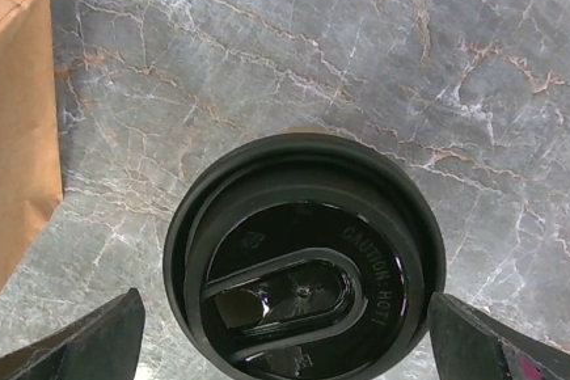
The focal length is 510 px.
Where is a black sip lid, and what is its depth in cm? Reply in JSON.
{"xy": [303, 264], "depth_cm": 14.4}
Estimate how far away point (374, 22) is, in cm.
21.8
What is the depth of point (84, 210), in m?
0.254
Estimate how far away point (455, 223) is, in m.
0.251
